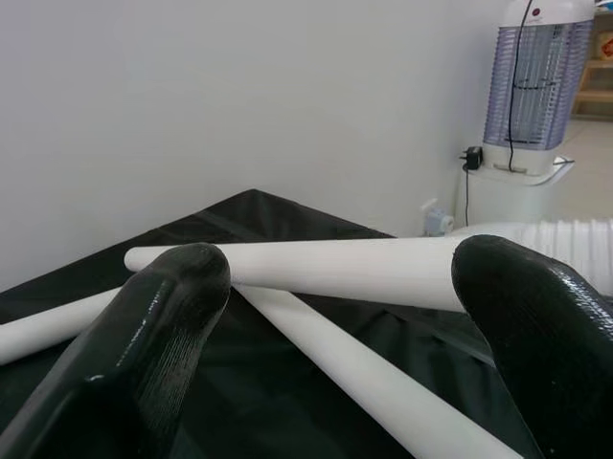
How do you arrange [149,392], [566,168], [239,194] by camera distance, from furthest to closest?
[566,168], [239,194], [149,392]

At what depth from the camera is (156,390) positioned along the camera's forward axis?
0.06 m

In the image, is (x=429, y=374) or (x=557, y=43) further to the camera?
(x=557, y=43)

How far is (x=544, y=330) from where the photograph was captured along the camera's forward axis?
6.8 centimetres

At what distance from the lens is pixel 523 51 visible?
82.9 centimetres

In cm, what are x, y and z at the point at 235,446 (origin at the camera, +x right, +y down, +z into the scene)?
(-4.4, 12.6, 22.2)

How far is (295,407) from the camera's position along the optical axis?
240 millimetres

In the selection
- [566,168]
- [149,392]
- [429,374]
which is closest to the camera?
[149,392]

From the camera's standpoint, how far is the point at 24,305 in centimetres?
36.0

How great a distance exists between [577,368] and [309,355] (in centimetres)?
20.0

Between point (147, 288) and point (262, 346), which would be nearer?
point (147, 288)

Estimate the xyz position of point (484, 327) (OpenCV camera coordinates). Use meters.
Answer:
(0.039, 0.023, 0.088)

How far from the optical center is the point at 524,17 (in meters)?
0.79

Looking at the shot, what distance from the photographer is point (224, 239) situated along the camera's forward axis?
0.45 m

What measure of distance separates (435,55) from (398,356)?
751mm

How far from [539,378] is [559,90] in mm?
960

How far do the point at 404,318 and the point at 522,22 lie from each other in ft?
2.57

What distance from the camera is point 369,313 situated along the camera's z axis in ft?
1.03

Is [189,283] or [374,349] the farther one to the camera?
[374,349]

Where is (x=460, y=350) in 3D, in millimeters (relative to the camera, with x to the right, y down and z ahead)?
(105, 86, 274)

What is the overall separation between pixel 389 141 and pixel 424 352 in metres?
0.61

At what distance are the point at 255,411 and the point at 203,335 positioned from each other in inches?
7.13

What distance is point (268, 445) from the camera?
0.22 m
